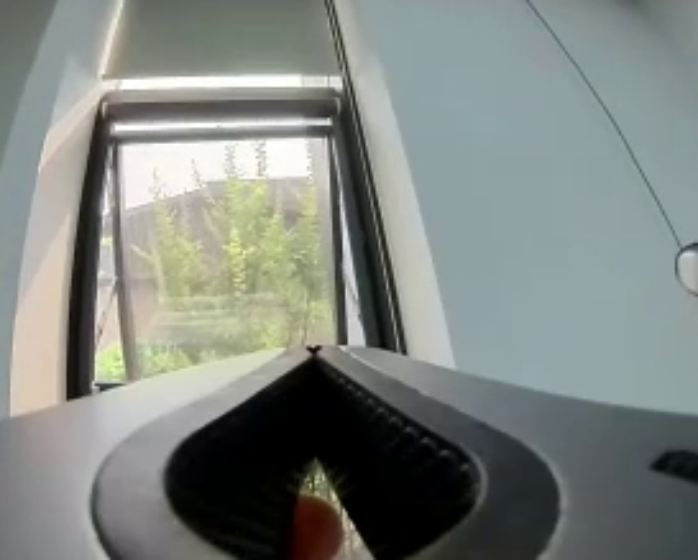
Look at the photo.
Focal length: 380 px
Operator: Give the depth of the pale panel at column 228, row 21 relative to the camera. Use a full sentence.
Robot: The depth of the pale panel at column 228, row 21 is 100.3 centimetres.
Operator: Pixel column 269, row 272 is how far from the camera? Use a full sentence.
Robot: Measured from the camera, pixel column 269, row 272 is 120.4 centimetres away.
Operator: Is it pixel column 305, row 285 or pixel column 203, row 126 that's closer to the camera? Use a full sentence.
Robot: When pixel column 305, row 285 and pixel column 203, row 126 are compared by distance to the camera, the closer is pixel column 203, row 126.
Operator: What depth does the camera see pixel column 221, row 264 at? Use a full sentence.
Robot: Pixel column 221, row 264 has a depth from the camera of 115.9 centimetres.
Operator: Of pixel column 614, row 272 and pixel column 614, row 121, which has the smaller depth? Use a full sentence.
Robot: Between pixel column 614, row 272 and pixel column 614, row 121, the one closer to the camera is pixel column 614, row 272.
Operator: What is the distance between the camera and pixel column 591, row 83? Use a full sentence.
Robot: Pixel column 591, row 83 appears at a camera distance of 102.9 centimetres.
